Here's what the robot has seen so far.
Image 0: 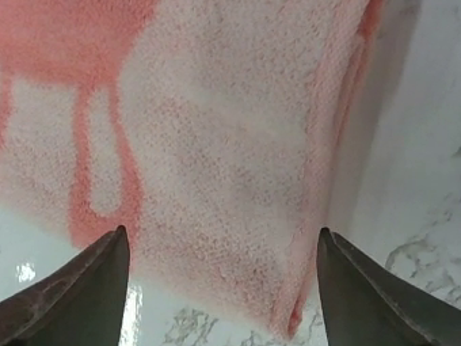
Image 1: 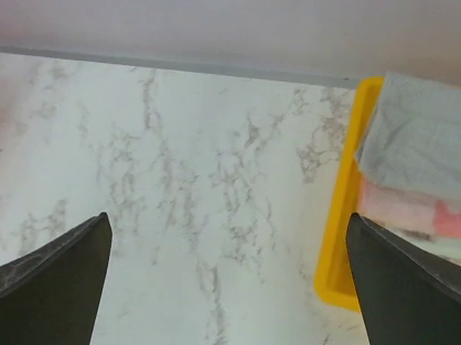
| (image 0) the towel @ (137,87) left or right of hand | left |
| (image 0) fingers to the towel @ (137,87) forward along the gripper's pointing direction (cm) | 6 |
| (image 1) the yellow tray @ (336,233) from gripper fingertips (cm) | 28 |
